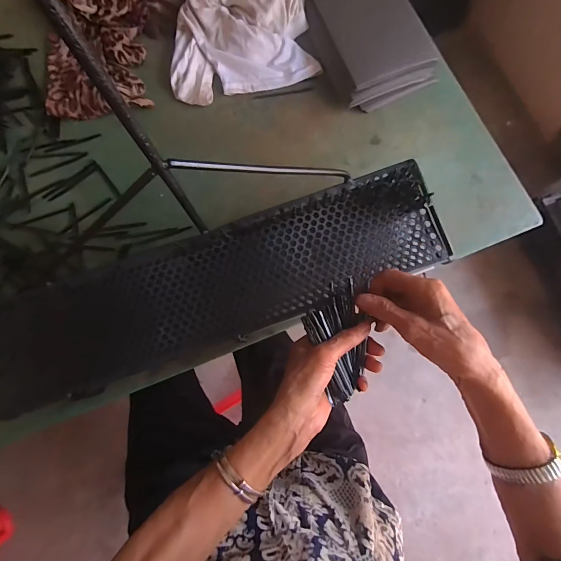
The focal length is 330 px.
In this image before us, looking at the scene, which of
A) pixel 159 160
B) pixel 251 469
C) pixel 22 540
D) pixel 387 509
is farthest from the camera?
pixel 22 540

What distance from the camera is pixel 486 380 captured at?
0.986 feet

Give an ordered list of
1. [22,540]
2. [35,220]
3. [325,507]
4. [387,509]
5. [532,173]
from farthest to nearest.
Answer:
[532,173] → [22,540] → [35,220] → [387,509] → [325,507]

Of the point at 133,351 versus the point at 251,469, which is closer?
the point at 251,469

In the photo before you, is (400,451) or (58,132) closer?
(58,132)

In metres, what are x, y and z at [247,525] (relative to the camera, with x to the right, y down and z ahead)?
(-0.038, 0.283, 0.378)

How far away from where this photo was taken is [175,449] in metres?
0.545

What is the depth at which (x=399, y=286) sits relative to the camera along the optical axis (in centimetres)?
34.6

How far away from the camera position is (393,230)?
450 mm

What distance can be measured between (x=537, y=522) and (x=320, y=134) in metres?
0.567

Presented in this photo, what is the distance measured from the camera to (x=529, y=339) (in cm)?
113.6

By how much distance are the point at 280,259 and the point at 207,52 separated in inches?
15.99

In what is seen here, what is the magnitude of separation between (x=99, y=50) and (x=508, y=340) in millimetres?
1377

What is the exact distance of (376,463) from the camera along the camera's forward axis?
1008 millimetres

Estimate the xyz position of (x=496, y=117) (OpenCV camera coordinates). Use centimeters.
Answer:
(80.1, -60.6, 125.9)

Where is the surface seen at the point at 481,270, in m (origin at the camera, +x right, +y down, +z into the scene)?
(0.696, -0.033, 1.167)

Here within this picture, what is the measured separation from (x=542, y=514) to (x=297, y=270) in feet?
1.126

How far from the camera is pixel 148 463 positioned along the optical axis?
52.7 cm

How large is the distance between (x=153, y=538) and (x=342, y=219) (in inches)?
15.91

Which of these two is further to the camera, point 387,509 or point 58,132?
point 58,132

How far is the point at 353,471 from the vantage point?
0.426 meters

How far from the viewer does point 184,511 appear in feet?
0.982

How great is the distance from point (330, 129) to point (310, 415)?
0.462 m
